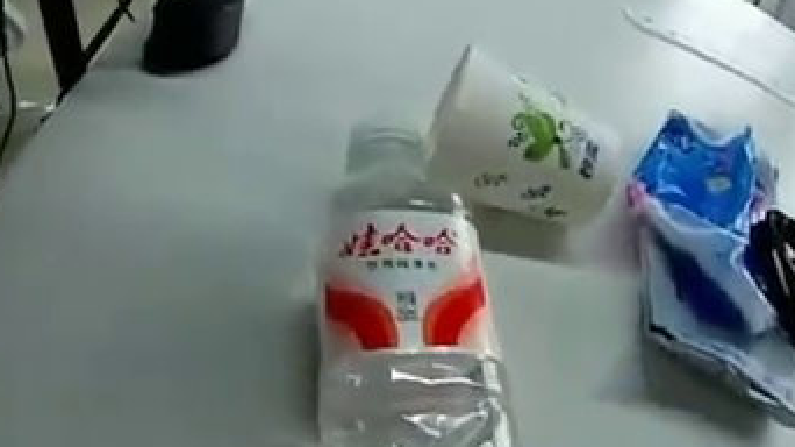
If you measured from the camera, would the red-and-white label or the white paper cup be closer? red-and-white label
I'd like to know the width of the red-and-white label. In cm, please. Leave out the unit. 4.4
